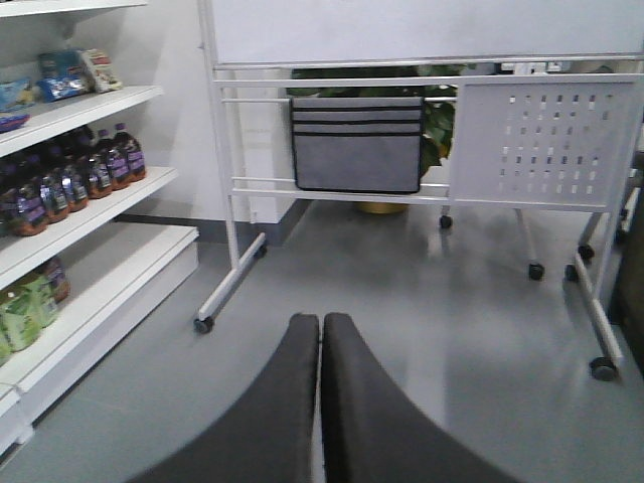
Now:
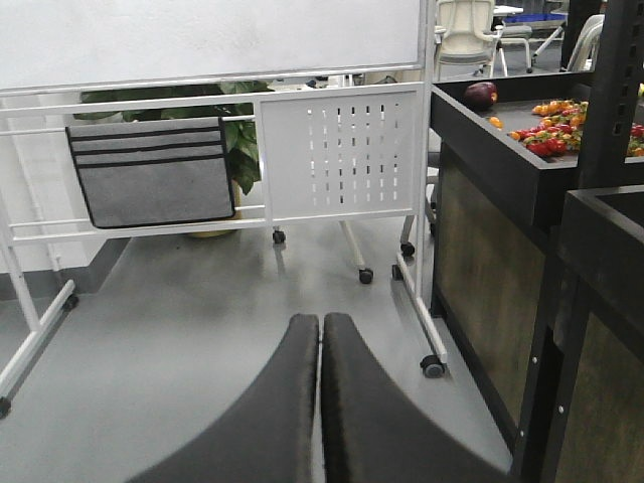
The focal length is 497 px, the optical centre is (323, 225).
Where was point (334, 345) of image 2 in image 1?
on the gripper
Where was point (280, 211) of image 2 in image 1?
[464, 192]
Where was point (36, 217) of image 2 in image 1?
[247, 175]
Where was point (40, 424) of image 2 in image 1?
[236, 343]
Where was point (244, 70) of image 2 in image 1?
[455, 54]
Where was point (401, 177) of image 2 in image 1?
[600, 172]
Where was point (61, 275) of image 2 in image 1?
[256, 227]
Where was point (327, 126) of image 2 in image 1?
[528, 112]
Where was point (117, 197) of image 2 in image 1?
[320, 163]
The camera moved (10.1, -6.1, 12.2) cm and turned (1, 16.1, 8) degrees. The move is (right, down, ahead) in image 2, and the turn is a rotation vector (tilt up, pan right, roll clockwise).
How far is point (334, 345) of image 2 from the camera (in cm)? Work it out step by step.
Match in image 1: it moves with the camera, so can't triangulate
Depth by eye ≈ 9.9 cm
